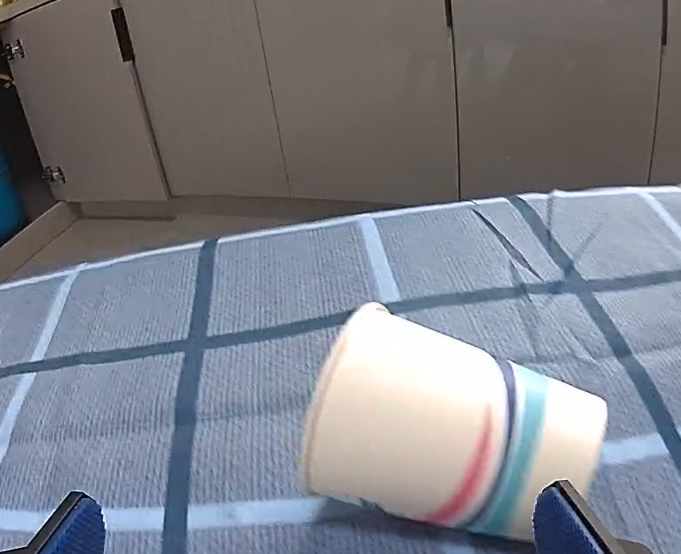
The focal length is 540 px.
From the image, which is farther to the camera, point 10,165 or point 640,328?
point 10,165

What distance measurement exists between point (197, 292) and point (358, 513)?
17.8cm

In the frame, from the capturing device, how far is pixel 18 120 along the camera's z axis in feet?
5.095

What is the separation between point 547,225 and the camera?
32.8cm

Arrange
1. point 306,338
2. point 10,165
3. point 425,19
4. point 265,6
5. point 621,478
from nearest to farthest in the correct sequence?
1. point 621,478
2. point 306,338
3. point 425,19
4. point 265,6
5. point 10,165

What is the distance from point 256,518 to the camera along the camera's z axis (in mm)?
190

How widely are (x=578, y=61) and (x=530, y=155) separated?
236 millimetres

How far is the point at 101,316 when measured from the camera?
31.1cm

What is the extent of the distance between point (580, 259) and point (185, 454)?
239mm

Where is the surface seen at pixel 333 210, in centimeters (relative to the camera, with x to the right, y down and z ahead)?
(-1.6, -16.8, 135.8)

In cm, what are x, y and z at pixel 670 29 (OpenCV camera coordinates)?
(63.3, -49.5, 83.2)

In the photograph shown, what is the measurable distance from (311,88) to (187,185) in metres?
0.483

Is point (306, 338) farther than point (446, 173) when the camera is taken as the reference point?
No

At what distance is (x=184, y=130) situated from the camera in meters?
1.362

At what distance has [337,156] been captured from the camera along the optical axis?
1266 millimetres

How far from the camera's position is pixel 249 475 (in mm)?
207

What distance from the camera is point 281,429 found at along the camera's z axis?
0.737 feet

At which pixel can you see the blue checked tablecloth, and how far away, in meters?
(145, 380), 0.261 meters
